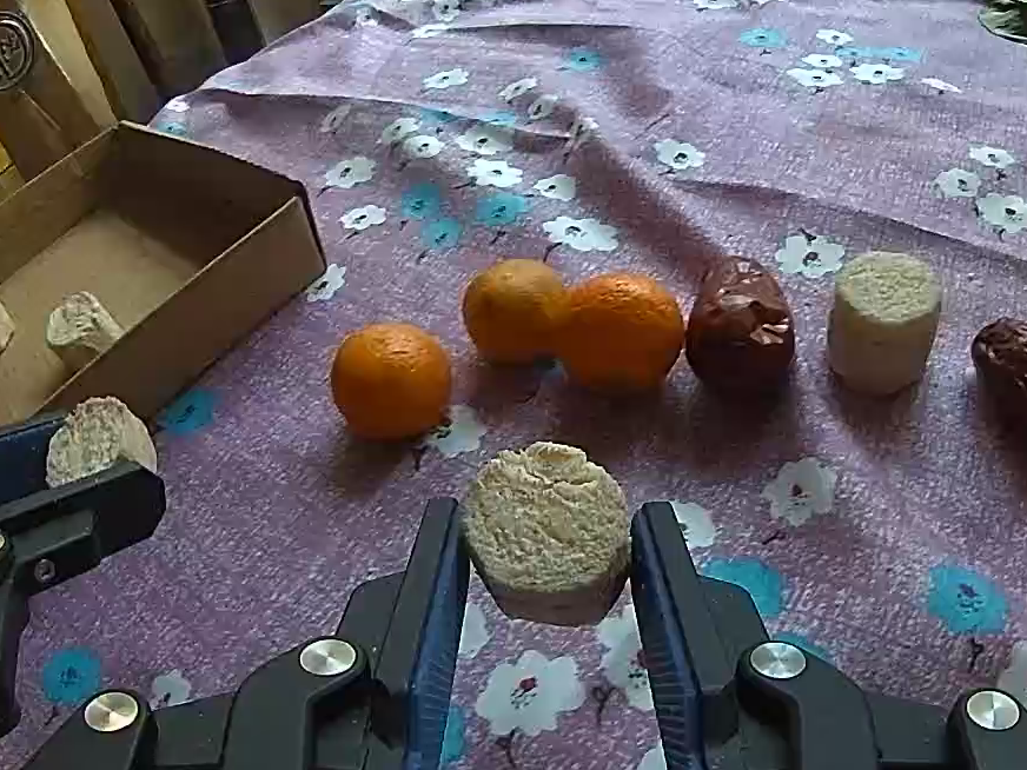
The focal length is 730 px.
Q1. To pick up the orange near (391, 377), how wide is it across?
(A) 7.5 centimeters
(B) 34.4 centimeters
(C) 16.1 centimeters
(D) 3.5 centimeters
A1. (D)

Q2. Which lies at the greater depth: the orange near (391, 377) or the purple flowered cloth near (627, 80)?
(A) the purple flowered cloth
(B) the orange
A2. (A)

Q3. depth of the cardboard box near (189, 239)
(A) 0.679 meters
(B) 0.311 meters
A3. (B)

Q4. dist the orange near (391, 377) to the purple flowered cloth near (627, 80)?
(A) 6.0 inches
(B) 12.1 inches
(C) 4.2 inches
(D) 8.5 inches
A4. (D)

